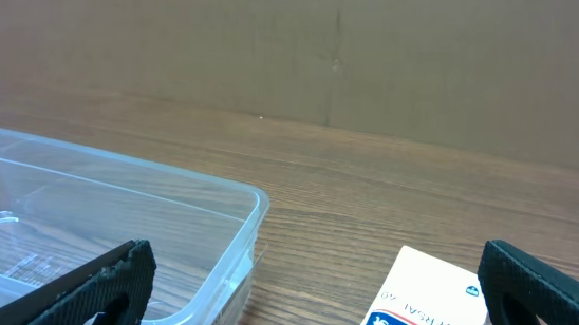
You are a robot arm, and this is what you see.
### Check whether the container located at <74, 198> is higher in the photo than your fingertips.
Yes.

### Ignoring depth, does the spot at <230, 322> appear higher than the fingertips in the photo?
No.

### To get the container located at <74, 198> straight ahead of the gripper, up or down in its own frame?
It's down.

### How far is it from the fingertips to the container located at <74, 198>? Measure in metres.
That's about 0.344 metres.

